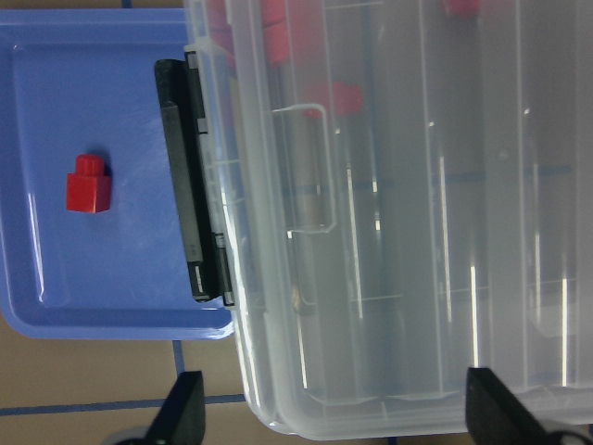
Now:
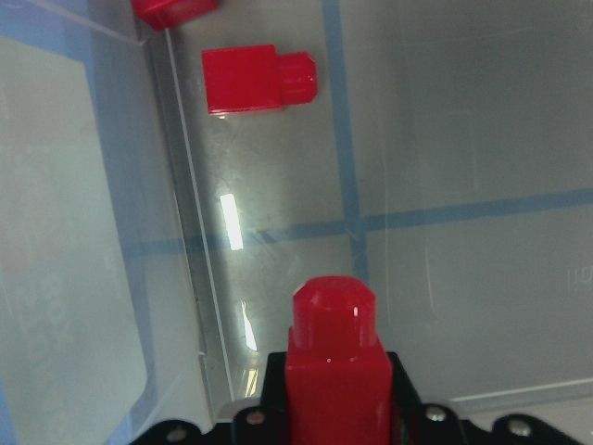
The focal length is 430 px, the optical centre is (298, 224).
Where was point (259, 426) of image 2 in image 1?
on the gripper
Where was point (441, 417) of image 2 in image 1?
on the gripper
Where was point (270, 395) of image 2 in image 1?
on the gripper
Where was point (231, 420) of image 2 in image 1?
on the gripper
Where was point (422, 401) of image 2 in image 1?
on the gripper
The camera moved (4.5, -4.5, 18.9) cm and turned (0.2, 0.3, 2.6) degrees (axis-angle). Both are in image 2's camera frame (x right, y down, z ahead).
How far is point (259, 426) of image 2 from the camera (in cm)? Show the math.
Match in image 1: it moves with the camera, so can't triangulate
Estimated depth ≈ 10.9 cm
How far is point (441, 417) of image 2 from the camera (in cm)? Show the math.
Match in image 1: it moves with the camera, so can't triangulate
Estimated depth ≈ 11.0 cm
